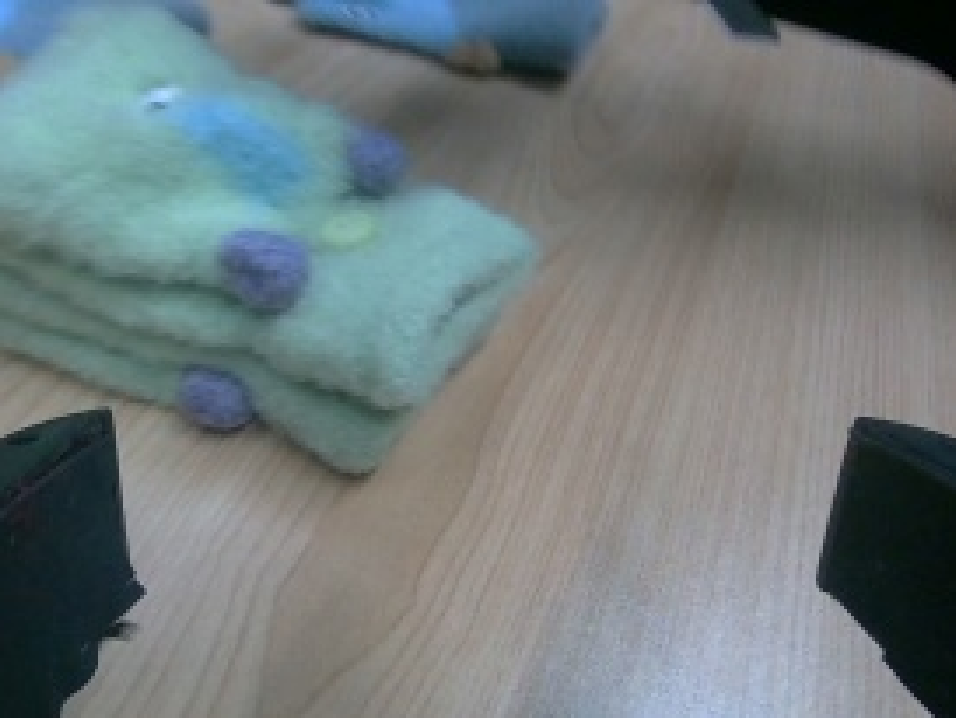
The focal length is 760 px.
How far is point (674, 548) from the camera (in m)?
0.155
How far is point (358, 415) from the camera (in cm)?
14.5
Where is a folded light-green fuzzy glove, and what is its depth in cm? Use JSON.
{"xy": [222, 264], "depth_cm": 13.6}
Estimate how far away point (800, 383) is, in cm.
19.2
